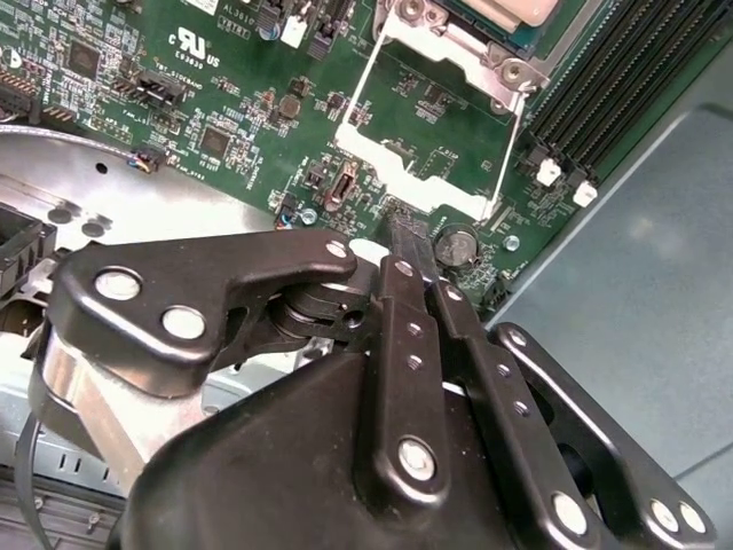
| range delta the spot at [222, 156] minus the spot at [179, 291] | 12.6 cm |
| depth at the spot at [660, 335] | 15.2 cm |
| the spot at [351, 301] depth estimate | 11.4 cm |
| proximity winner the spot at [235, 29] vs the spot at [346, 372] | the spot at [346, 372] |
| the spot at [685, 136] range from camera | 17.7 cm |
